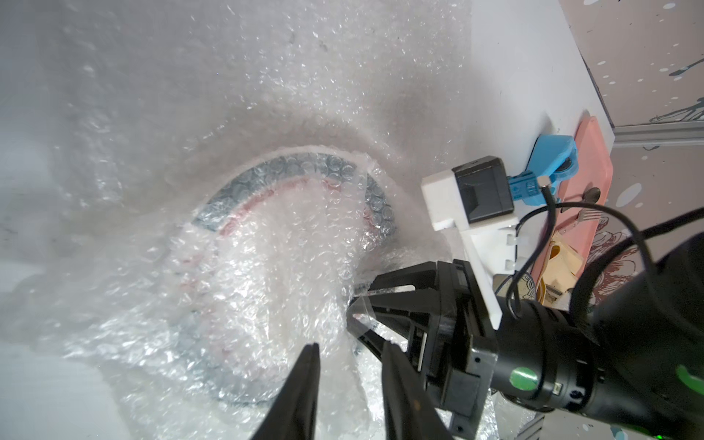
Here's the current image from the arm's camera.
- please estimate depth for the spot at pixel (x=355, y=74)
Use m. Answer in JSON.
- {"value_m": 0.191}
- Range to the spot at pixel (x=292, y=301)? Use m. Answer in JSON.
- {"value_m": 0.172}
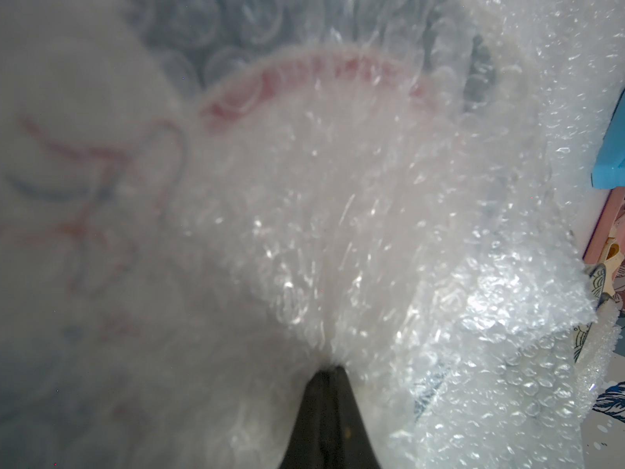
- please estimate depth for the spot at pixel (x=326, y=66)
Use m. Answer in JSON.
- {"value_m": 0.067}
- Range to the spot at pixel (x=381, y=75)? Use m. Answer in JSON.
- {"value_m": 0.073}
